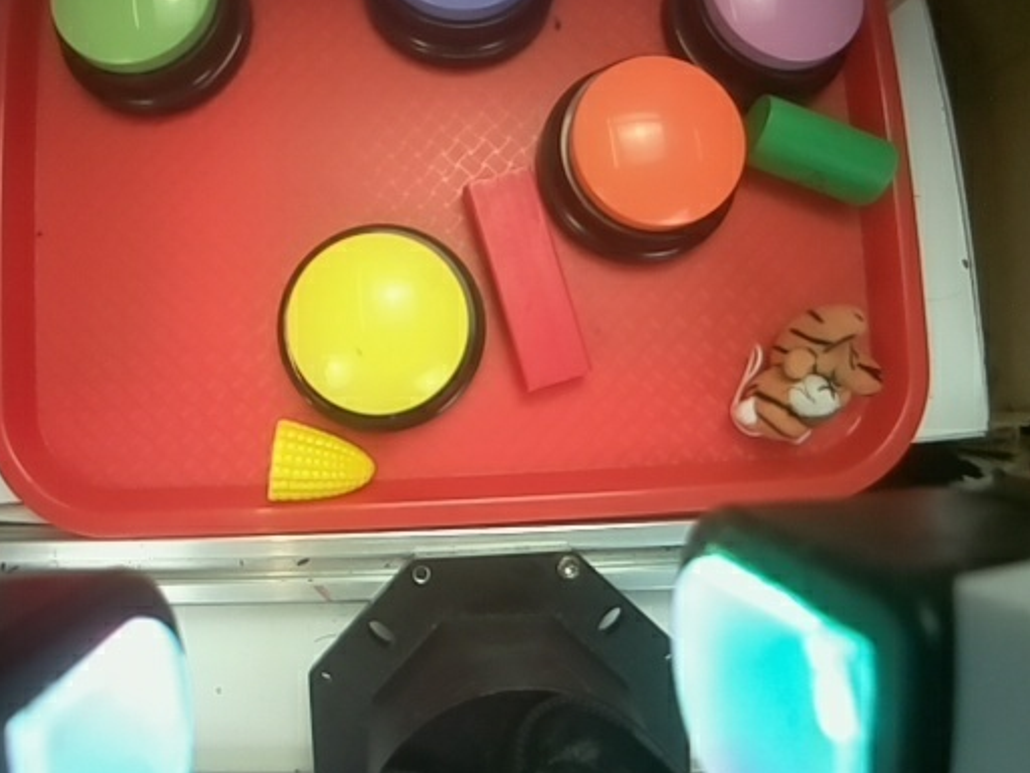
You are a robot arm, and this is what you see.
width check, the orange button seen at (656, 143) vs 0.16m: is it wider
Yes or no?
No
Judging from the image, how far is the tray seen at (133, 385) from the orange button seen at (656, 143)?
Roughly 0.24m
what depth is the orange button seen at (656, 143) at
Roughly 0.26m
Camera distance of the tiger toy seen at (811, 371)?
Roughly 0.27m
